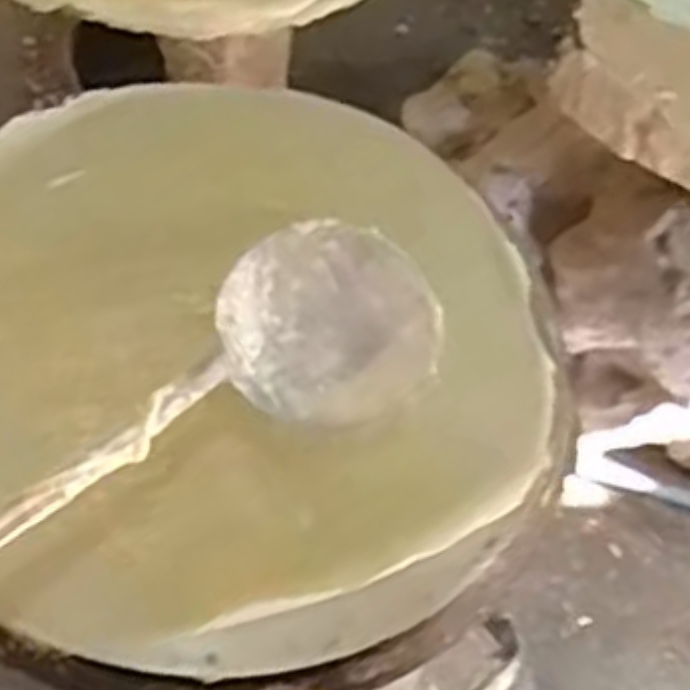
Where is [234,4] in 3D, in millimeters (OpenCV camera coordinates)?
(-81, -248, 868)

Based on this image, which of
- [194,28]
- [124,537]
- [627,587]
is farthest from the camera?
[627,587]

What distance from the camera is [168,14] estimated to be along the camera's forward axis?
2.823 ft

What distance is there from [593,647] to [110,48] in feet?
3.081

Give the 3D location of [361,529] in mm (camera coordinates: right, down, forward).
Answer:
(8, 95, 632)

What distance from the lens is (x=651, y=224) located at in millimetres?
1346

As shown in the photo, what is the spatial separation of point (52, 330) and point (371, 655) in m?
0.244

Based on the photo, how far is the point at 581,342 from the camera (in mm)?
1501

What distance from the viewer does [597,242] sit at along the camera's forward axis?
4.636 feet

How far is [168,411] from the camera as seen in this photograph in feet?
1.622

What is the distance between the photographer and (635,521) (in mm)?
1647

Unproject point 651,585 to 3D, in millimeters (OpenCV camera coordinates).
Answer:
(388, 305, 1589)

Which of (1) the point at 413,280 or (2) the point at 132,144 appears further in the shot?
(2) the point at 132,144

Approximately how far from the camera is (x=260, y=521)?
62.2 centimetres

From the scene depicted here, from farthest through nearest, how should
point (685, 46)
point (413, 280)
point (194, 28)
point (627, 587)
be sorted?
point (627, 587), point (685, 46), point (194, 28), point (413, 280)

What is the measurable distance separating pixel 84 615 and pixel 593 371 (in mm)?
1177

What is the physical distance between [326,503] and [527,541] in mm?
108

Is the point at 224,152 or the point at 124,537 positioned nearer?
the point at 124,537

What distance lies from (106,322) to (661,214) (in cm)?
85.4

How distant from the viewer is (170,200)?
748 millimetres

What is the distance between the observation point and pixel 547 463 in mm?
666

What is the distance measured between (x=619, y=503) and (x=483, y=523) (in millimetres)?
1077
